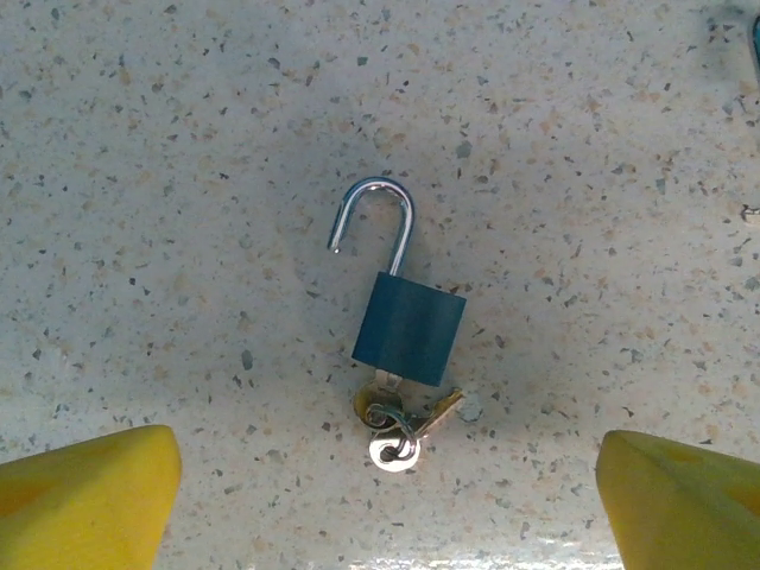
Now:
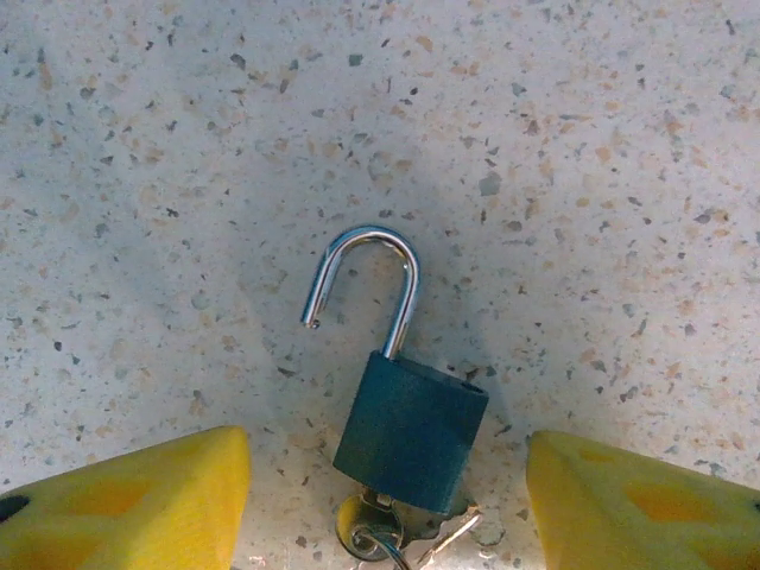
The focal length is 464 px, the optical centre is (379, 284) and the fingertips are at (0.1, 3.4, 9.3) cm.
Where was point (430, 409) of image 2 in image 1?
[425, 310]
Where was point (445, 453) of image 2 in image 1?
[438, 341]
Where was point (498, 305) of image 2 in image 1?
[472, 238]
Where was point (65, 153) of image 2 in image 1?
[140, 133]
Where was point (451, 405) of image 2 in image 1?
[441, 306]
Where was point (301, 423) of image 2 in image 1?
[325, 333]
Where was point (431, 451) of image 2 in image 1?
[427, 340]
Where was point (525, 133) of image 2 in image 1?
[488, 112]
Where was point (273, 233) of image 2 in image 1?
[302, 189]
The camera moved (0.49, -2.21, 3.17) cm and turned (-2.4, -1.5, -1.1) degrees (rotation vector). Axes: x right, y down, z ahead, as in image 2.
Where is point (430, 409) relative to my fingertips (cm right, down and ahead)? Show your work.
In image 1: (425, 310)
Lens distortion: small
With the camera's turn undone = (425, 310) rotated by (2.4, 1.5, 1.1) degrees = (437, 292)
Shift in y = 292 - 409 = -117 px
Pixels from centre = 292 - 284 = 8 px
Depth = (focal length × move down - pixels from centre × move ahead) / shift = (464 × (-2.21) - 8 × 3.17) / (-117) = (-1025.44 - 25.36) / (-117) = -1050.8 / (-117) = 9.0 cm
Right of the camera = (x - centre x) × depth / focal length = (430 - 379) × 9.0 / 464 = 1.0 cm
Down from the camera = (y - centre y) × depth / focal length = (409 - 284) × 9.0 / 464 = 2.4 cm
From the fingertips = (right, down, depth) - fingertips = (1.0, 2.4, 9.0) - (0.1, 3.4, 9.3) = (0.9, -1.0, -0.3) cm
Between the fingers? yes
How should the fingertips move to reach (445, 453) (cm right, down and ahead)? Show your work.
In image 1: (438, 341)
Lens distortion: small
With the camera's turn undone = (438, 341) rotated by (2.4, 1.5, 1.1) degrees = (449, 323)
Shift in y = 323 - 453 = -130 px
Pixels from centre = 323 - 284 = 39 px
Depth = (focal length × move down - pixels from centre × move ahead) / shift = (464 × (-2.21) - 39 × 3.17) / (-130) = (-1025.44 - 123.63) / (-130) = -1149.07 / (-130) = 8.8 cm
Right of the camera = (x - centre x) × depth / focal length = (445 - 379) × 8.8 / 464 = 1.3 cm
Down from the camera = (y - centre y) × depth / focal length = (453 - 284) × 8.8 / 464 = 3.2 cm
From the fingertips = (right, down, depth) - fingertips = (1.3, 3.2, 8.8) - (0.1, 3.4, 9.3) = (1.2, -0.2, -0.5) cm
Between the fingers? yes
